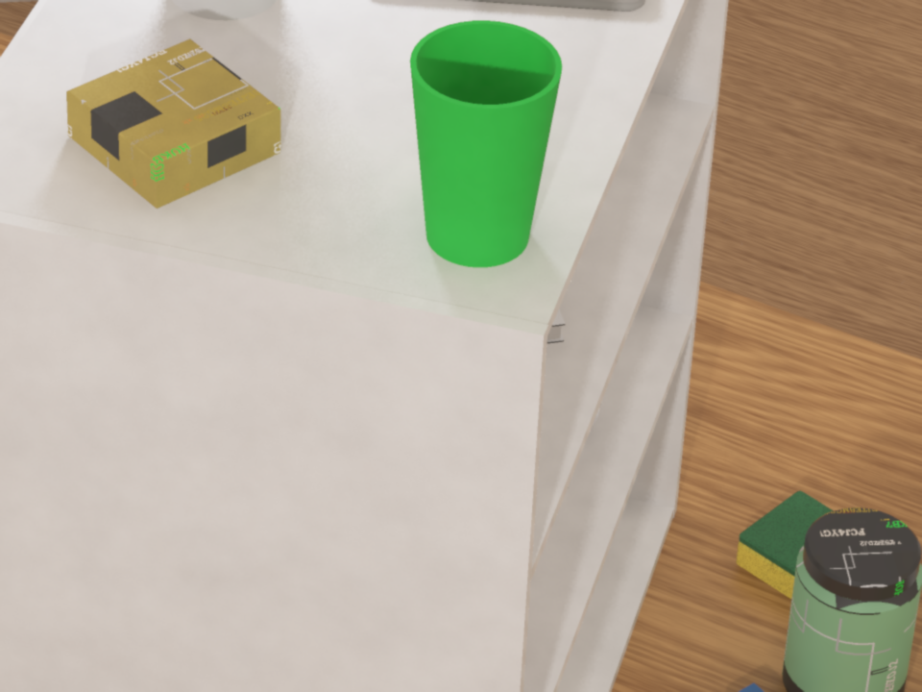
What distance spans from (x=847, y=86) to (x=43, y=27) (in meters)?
2.159

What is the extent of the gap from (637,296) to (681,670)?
33.6cm

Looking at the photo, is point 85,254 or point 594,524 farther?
point 594,524

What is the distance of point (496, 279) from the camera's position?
1713 mm

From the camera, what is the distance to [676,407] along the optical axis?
2255 mm

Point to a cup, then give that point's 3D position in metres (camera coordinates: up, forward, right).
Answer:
[482,135], at (0.097, 1.658, 0.010)

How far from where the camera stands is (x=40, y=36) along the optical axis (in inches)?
73.01

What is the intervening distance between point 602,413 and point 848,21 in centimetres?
195.9

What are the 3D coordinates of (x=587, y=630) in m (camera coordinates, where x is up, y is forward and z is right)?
(-0.176, 2.219, 0.078)

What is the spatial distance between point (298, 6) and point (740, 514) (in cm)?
58.6

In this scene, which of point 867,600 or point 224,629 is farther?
point 867,600

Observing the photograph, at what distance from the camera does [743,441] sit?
2.374 m

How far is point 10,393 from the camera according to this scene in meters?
1.801

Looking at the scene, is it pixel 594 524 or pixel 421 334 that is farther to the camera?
pixel 594 524

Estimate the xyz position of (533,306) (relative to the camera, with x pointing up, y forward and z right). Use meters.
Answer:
(0.019, 1.698, 0.034)

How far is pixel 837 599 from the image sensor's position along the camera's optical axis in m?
2.113

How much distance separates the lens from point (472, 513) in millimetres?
1764

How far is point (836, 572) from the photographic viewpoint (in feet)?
6.910
